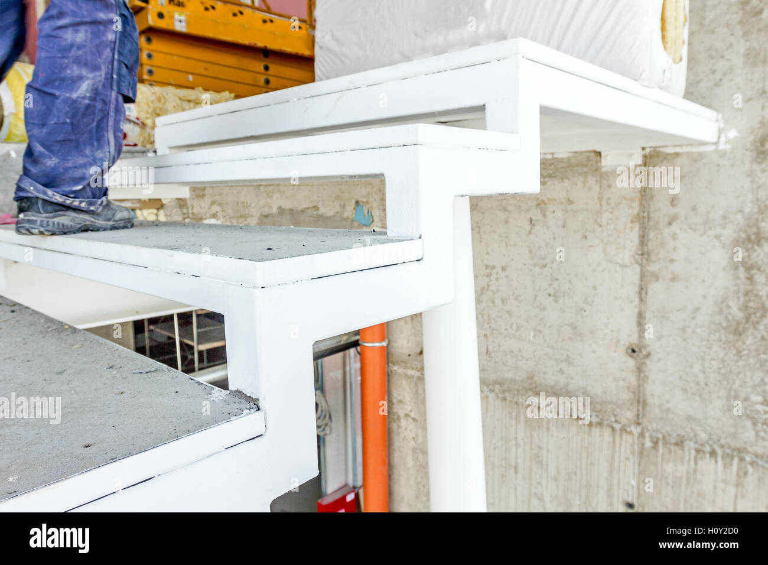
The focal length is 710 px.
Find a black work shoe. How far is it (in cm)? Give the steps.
Position in the image: (68, 217)
Edge pixels: (19, 217), (133, 219)
Span in pixels = √((133 − 19)² + (219 − 217)²) = 114 px
True span ≈ 26.2 cm
Distance = focal length × true span / span in pixels = 710 × 26.2 / 114 = 163.2 cm
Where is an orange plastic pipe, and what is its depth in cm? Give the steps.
Position in the image: (374, 419)
Edge pixels: (373, 327), (376, 511)
Span in pixels = √((376 − 373)² + (511 − 327)²) = 184 px
True span ≈ 85.8 cm
Distance = focal length × true span / span in pixels = 710 × 85.8 / 184 = 331.1 cm
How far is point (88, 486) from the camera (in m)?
1.02
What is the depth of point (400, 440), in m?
3.37
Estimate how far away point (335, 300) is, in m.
1.21
